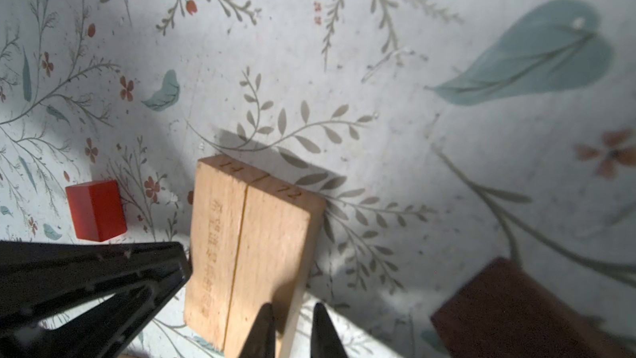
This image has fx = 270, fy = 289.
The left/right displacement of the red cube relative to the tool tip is 0.11 metres to the left.
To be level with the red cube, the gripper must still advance 0.06 metres.
